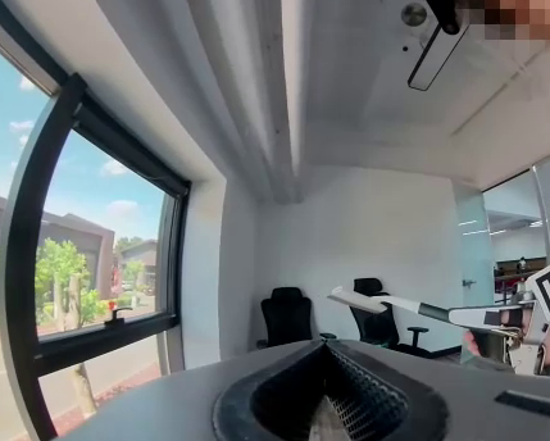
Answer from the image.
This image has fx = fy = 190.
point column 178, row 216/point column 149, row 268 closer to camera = Point column 149, row 268.
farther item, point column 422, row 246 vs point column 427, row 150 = Point column 427, row 150.
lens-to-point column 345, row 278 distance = 1.98 m.
